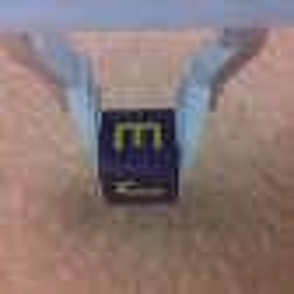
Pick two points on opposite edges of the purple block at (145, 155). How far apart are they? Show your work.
True span: about 3.6 cm
Edge pixels: (99, 155), (176, 155)
Span in pixels = 176 - 99 = 77 px
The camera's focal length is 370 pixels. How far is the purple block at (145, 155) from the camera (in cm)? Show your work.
Distance from the camera = focal length * true span / span in pixels = 370 * 3.6 / 77 = 17.3 cm
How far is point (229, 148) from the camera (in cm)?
24.9
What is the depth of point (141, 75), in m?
0.280
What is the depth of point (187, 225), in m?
0.217
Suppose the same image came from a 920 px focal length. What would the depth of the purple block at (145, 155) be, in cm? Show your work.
Distance from the camera = focal length * true span / span in pixels = 920 * 3.6 / 77 = 43.0 cm
